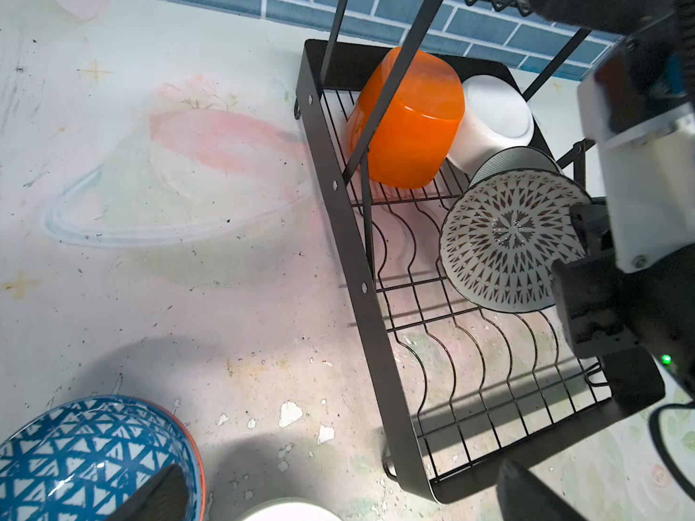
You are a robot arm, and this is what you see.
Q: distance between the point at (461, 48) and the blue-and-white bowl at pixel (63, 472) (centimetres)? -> 68.4
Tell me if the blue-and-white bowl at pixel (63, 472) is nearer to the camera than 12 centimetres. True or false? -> false
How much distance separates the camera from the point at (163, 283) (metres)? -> 0.272
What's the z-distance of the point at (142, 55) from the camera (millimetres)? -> 356
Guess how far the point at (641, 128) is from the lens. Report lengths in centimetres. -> 12.3
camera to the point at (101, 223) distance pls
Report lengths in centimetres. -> 27.6
